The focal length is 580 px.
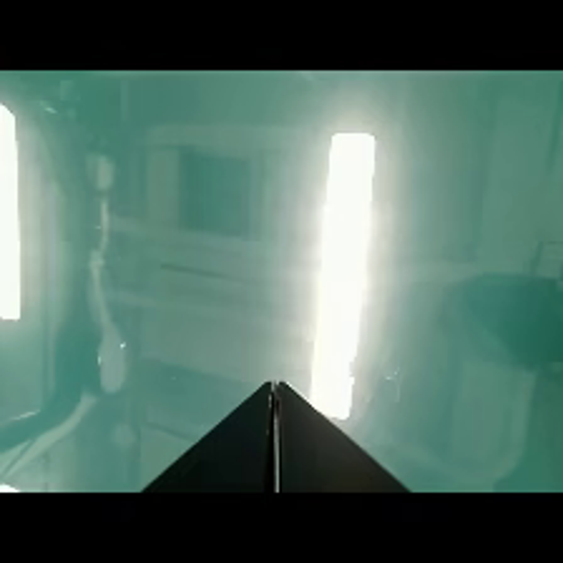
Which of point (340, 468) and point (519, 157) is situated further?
point (519, 157)

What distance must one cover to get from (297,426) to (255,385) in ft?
0.529

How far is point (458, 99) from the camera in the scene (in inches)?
8.89

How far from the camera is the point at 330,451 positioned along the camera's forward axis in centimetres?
11.9

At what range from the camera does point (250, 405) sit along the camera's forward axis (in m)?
0.147

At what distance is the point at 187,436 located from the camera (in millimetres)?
320

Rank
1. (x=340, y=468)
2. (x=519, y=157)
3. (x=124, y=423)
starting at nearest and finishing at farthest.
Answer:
(x=340, y=468), (x=519, y=157), (x=124, y=423)

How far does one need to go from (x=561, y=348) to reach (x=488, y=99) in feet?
0.329

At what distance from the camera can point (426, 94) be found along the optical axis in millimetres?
231

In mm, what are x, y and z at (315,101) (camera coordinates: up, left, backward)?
(93, -31, -253)

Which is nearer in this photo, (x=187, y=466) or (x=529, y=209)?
(x=187, y=466)

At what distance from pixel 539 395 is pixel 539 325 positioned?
0.095ft

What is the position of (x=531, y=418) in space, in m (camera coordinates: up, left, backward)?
(-0.043, -0.117, -0.236)

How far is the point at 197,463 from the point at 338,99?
18.8 cm

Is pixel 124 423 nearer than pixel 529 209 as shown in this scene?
No

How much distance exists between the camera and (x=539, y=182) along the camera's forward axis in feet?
0.717

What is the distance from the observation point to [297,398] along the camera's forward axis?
0.152 metres

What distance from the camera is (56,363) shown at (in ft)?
1.180

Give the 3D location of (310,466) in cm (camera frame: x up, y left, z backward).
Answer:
(-3.0, -1.3, -11.2)

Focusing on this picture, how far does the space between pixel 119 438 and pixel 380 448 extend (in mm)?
159

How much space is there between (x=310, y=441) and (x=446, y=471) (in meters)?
0.157

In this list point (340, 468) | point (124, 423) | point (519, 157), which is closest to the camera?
point (340, 468)

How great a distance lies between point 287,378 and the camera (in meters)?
0.284
